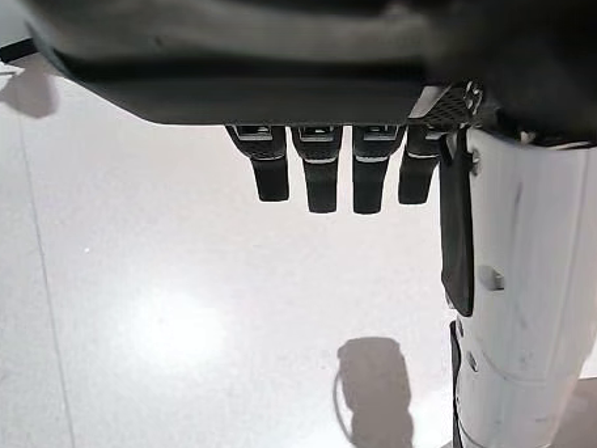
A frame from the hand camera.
Distance from camera to the pale floor at (115, 363): does it exceed 100 centimetres? True or false?
False
How far away from the viewer does point (115, 144) sit in cm?
76.8 centimetres
what is distance of point (25, 258) to the camera
(Unit: cm)
67.3 centimetres
